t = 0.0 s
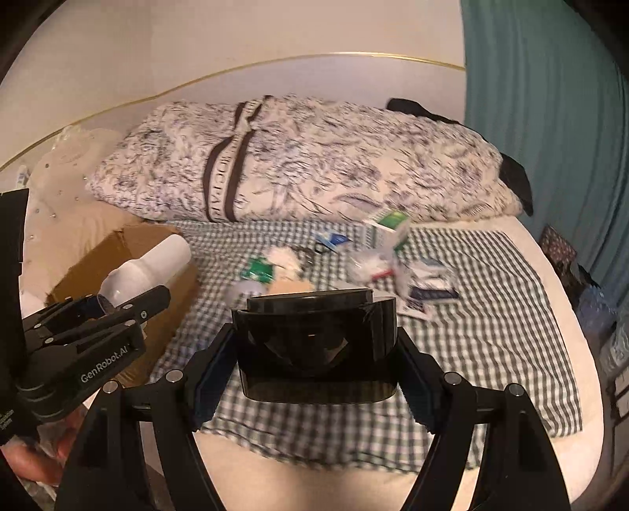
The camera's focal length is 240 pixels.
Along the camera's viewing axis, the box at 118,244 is 42.0 cm out.
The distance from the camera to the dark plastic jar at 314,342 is 8.7 cm.
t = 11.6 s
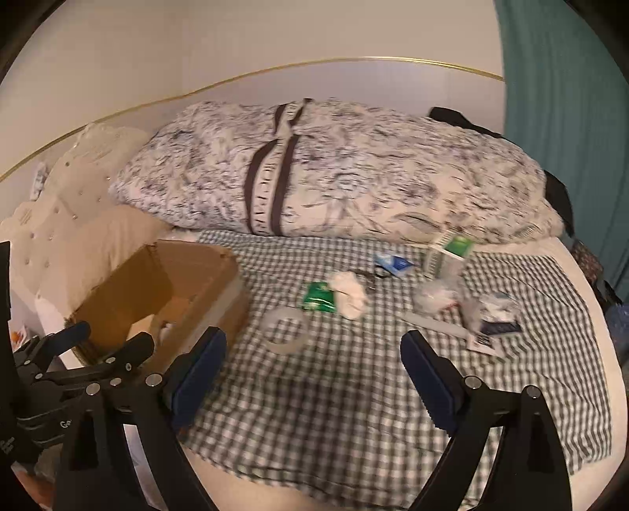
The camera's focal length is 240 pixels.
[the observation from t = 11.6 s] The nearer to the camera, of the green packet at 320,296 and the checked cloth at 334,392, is the checked cloth.
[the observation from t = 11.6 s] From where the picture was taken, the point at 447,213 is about 52.5 cm away.
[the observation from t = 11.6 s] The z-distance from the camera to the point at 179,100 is 126.3 cm.
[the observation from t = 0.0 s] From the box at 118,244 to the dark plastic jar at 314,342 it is 56.2 cm.
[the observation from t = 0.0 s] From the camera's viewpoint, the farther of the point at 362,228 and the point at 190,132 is the point at 190,132.
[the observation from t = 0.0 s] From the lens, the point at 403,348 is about 8.8 cm away.
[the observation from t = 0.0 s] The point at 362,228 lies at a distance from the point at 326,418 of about 37.5 cm.
